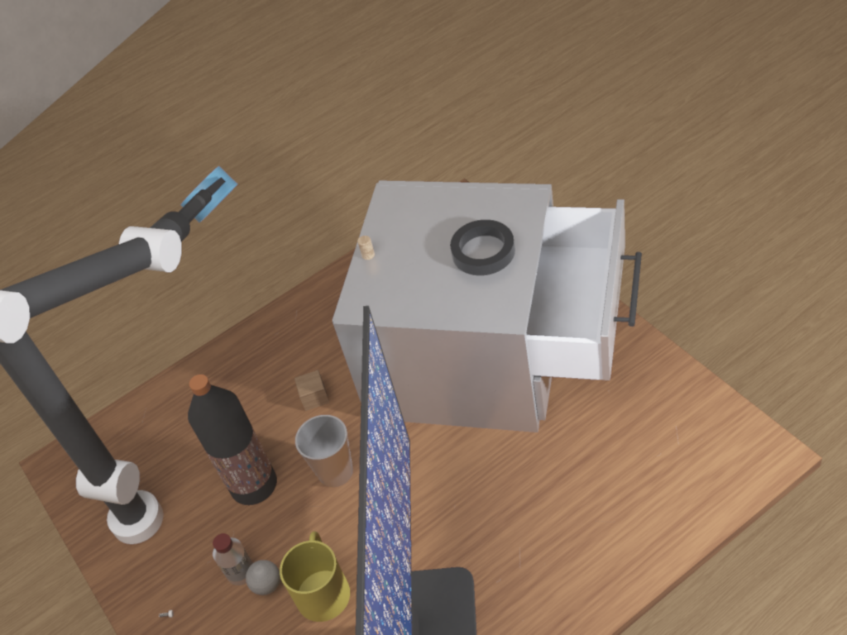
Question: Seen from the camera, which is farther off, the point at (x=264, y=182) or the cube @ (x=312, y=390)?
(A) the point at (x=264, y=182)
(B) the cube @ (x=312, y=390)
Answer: (A)

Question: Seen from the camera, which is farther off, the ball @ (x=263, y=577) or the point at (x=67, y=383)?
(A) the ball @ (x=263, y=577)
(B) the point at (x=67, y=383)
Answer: (B)

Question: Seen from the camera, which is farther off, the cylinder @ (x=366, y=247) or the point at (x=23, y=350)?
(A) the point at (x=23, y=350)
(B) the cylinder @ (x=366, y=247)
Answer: (B)

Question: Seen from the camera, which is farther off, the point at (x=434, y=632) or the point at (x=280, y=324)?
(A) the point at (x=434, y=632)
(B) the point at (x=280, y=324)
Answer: (B)

